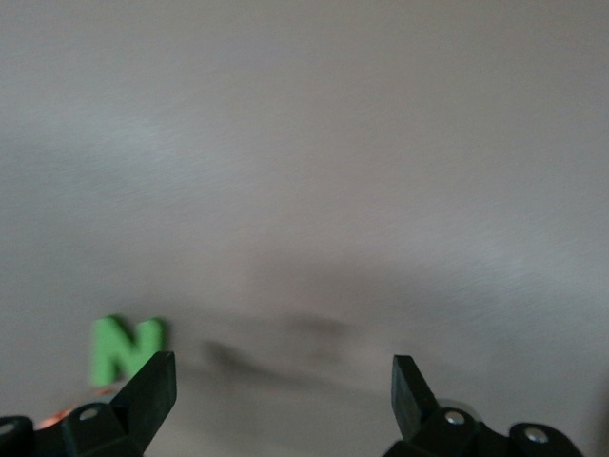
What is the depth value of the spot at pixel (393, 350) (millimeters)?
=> 180 millimeters.
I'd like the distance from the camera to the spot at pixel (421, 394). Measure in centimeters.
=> 11.8 centimeters.
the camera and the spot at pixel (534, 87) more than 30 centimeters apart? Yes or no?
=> No.
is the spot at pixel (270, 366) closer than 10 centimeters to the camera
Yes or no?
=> No.
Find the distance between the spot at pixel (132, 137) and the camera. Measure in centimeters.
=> 17.5 centimeters.
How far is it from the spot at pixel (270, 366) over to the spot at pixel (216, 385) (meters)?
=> 0.028 meters.
